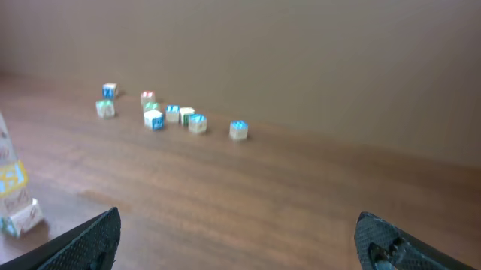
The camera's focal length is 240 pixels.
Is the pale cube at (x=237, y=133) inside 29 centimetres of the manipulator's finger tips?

no

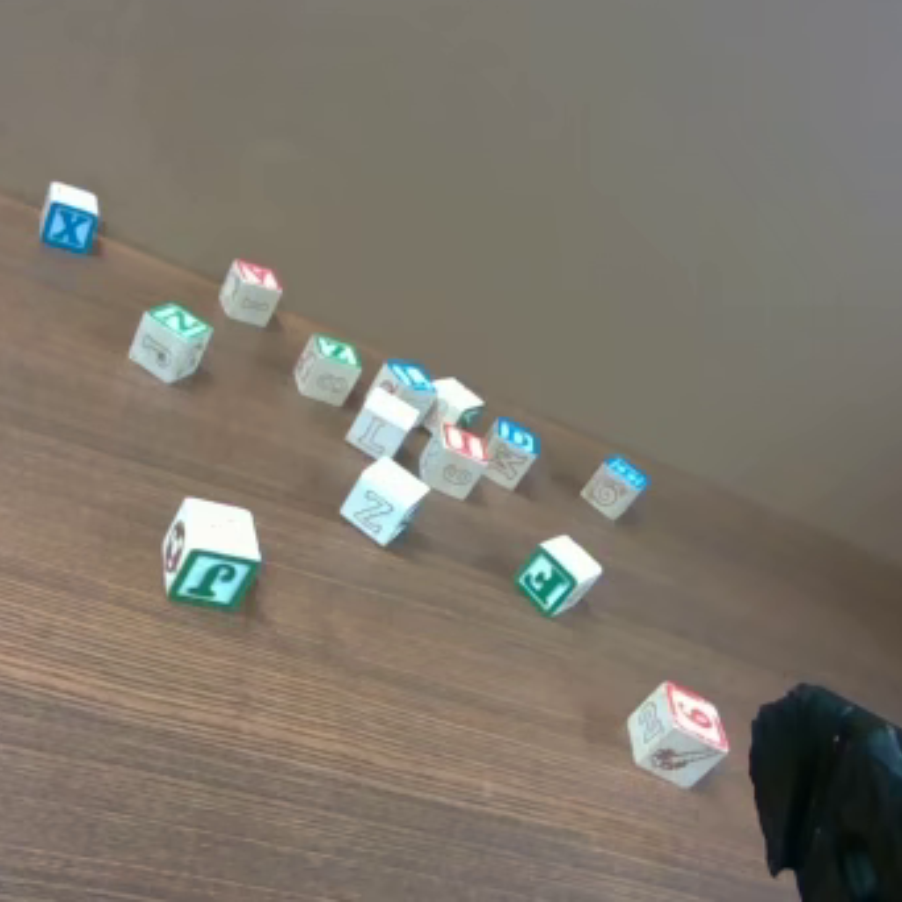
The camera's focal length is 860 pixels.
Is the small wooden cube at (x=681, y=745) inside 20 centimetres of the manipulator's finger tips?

no

